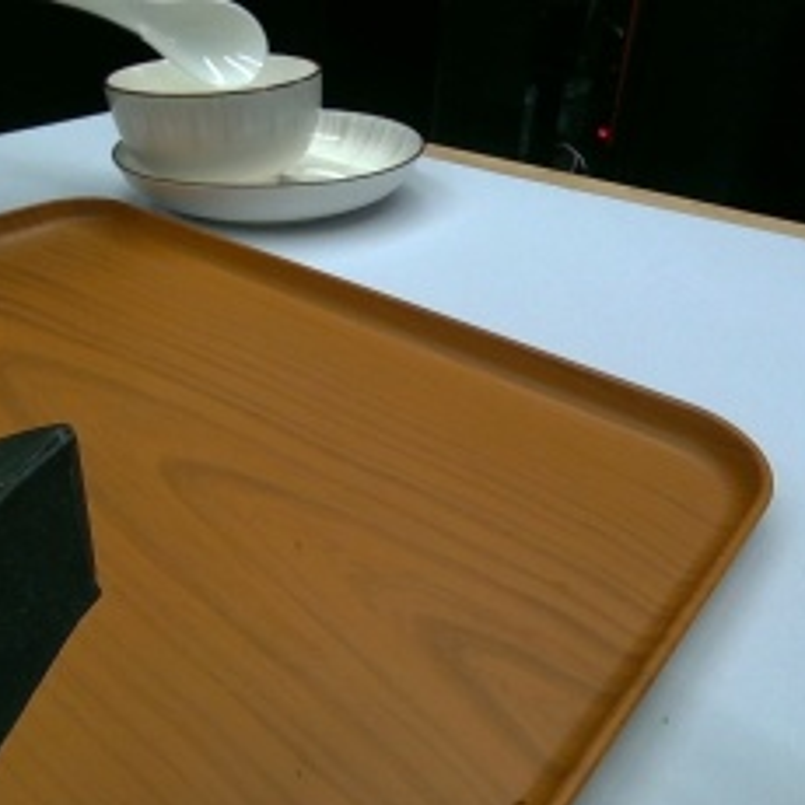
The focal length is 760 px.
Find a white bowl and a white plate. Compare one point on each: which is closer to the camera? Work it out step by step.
White bowl: at (218, 134), depth ≈ 37.7 cm
White plate: at (362, 152), depth ≈ 46.0 cm
Comparison: 37.7 < 46.0
Closer to the camera: white bowl
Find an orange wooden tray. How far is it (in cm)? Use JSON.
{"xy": [425, 523], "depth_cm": 21.1}
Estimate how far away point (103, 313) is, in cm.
31.7
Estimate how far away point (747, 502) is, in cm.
20.9
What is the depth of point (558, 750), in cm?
15.4
